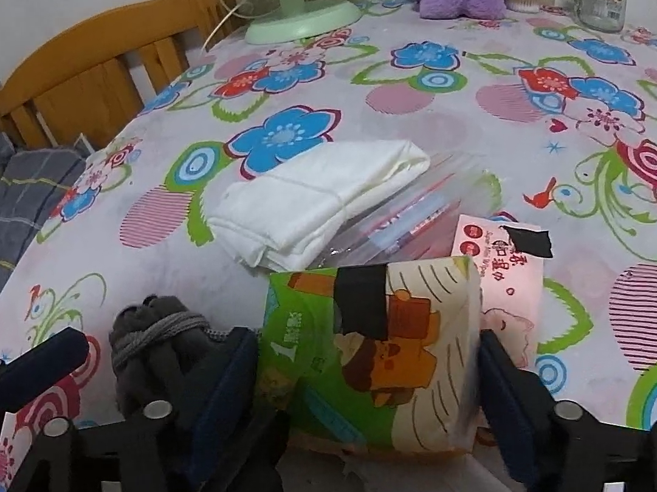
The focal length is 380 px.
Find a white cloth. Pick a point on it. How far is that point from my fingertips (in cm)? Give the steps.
Where the fingertips would meet: at (365, 342), depth ≈ 12.9 cm
White cloth: at (275, 221), depth ≈ 13.9 cm
Ahead = object depth − fingertip depth = 13.9 − 12.9 = 1.0 cm
Right of the fingertips ≈ -3.4 cm
Down from the fingertips ≈ -4.3 cm
Total distance = √(ahead² + right² + down²) = √(1.0² + (-3.4)² + (-4.3)²) = 5.6 cm
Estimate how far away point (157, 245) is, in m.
0.20
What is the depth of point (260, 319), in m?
0.16
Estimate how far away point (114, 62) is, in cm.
60.6
